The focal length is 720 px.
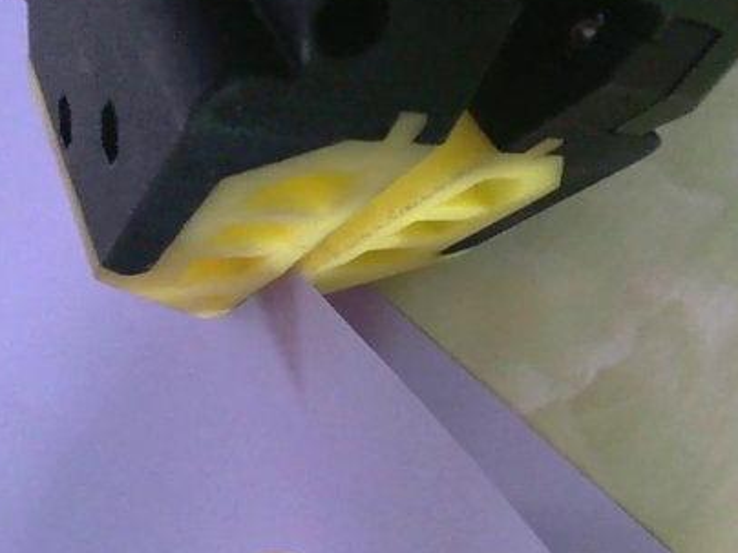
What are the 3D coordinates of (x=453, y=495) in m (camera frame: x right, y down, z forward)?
(0.012, 0.032, 0.103)

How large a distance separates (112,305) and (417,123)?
0.09 meters

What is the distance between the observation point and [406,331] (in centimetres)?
12.4

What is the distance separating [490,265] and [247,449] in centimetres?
5.2

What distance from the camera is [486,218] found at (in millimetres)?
96

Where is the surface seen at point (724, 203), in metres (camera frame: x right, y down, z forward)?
(0.055, -0.011, 0.108)

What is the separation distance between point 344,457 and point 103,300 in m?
0.05

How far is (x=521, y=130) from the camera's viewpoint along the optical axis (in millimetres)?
72

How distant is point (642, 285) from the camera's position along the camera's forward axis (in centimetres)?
11.1

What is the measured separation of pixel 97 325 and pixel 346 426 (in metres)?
0.05

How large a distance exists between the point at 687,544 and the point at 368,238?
0.07 meters

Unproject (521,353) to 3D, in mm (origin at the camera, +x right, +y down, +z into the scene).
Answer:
(25, 13, 116)

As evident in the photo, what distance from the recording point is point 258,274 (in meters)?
0.10

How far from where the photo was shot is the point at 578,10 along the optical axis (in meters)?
0.07

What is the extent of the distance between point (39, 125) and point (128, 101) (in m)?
0.10

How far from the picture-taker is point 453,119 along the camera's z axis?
0.06 metres

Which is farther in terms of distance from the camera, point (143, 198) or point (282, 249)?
point (282, 249)

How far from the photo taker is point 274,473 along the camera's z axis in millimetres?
120

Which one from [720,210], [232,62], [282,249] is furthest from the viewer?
[720,210]

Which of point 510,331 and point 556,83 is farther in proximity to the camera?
point 510,331

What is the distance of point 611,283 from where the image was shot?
11.3cm

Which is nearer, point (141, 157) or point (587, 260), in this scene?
point (141, 157)

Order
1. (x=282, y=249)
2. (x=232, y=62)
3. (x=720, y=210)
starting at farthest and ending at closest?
(x=720, y=210), (x=282, y=249), (x=232, y=62)
